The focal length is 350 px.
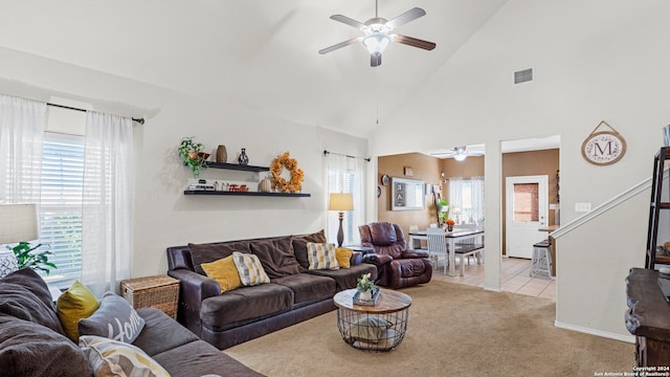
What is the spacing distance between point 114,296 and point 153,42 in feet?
8.03

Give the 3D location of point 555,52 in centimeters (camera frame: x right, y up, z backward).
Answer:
(302, 186, -474)

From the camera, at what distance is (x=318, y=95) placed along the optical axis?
5.28 m

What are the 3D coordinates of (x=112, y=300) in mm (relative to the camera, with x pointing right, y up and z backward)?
(-1511, -757, -2348)

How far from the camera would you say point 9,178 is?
291 centimetres

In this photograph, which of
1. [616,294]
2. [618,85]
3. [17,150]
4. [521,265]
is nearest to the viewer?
[17,150]

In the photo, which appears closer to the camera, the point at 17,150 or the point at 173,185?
the point at 17,150

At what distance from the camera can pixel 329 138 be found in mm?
6094

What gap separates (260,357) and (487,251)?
384cm

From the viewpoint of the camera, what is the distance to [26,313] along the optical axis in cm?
159

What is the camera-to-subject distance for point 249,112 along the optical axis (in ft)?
15.8

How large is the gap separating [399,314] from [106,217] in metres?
3.27

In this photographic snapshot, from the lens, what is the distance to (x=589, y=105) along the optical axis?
14.6ft

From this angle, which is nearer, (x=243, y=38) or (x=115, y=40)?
(x=115, y=40)

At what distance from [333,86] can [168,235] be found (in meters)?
3.10

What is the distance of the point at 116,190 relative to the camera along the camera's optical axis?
352cm

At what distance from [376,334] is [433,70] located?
4505mm

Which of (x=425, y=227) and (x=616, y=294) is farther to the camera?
(x=425, y=227)

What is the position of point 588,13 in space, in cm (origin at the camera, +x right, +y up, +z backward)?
(330, 228, -450)

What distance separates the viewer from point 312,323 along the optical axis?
3.86 metres

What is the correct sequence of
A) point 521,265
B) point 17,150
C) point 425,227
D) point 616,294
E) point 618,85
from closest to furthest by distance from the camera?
point 17,150 → point 616,294 → point 618,85 → point 521,265 → point 425,227

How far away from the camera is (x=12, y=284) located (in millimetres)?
1895

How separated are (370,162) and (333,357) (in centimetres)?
443
